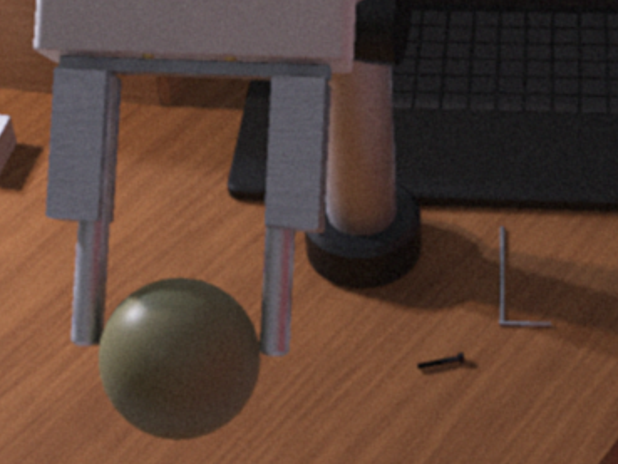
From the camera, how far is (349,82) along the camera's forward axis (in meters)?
0.920

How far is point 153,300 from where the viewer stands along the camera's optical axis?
65.3 cm

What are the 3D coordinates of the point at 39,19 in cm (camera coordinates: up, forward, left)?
(8.7, 66.6, 11.0)

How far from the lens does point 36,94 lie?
1.181 meters

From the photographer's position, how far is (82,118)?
66.6 centimetres

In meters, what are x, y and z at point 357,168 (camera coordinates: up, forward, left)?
(0.038, 0.966, -0.029)

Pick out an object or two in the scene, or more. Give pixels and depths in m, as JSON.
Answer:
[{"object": "ball", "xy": [180, 359], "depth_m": 0.640}, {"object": "hex key", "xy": [501, 292], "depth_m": 1.007}]

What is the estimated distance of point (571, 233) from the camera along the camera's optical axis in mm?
1043

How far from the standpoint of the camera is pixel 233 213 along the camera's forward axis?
3.534 ft

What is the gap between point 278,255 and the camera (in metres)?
0.662

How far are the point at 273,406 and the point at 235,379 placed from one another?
1.016ft

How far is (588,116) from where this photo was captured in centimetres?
110.5
